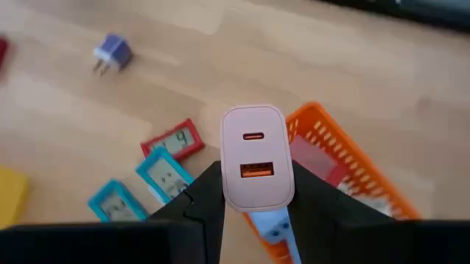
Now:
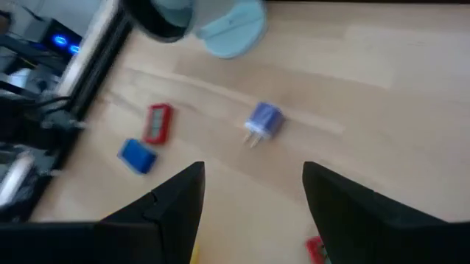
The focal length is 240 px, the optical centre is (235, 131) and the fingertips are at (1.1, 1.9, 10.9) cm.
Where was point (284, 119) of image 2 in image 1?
[132, 54]
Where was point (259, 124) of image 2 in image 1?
[107, 52]
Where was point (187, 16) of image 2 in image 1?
out of view
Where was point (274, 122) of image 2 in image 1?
[122, 54]
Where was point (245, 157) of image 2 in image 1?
[92, 86]
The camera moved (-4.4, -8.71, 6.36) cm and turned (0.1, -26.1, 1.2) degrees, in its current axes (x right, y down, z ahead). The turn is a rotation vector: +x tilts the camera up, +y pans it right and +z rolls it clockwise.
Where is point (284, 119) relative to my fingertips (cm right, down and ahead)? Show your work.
Match in image 1: (132, 54)
Lens distortion: small
Without the rotation = (132, 54) rotated by (-0.1, 26.1, -1.2) degrees = (246, 62)
Parallax in y = 62 - 119 = -57 px
Pixels from centre = 62 - 131 = -69 px
Depth = (focal length · move down - pixels from centre · move ahead) / parallax = (240 · (-8.71) - (-69) · 6.36) / (-57) = (-2090.4 - (-438.84)) / (-57) = -1651.56 / (-57) = 29.0 cm
Right of the camera ≈ 5.9 cm
Down from the camera ≈ -1.6 cm
Offset = (right, down, depth) - fingertips = (5.9, -1.6, 29.0) - (1.1, 1.9, 10.9) = (4.8, -3.5, 18.1) cm
Would the fingertips close on that exact spot? no
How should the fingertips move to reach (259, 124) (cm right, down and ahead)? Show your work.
Match in image 1: (107, 52)
Lens distortion: small
Without the rotation = (107, 52) rotated by (-0.1, 26.1, -1.2) degrees = (225, 63)
Parallax in y = 63 - 124 = -61 px
Pixels from centre = 63 - 131 = -68 px
Depth = (focal length · move down - pixels from centre · move ahead) / parallax = (240 · (-8.71) - (-68) · 6.36) / (-61) = (-2090.4 - (-432.48)) / (-61) = -1657.92 / (-61) = 27.2 cm
Right of the camera = (x - centre x) · depth / focal length = (259 - 235) · 27.2 / 240 = 2.7 cm
Down from the camera = (y - centre y) · depth / focal length = (124 - 131) · 27.2 / 240 = -0.8 cm
Offset = (right, down, depth) - fingertips = (2.7, -0.8, 27.2) - (1.1, 1.9, 10.9) = (1.6, -2.7, 16.3) cm
Would the fingertips close on that exact spot? no
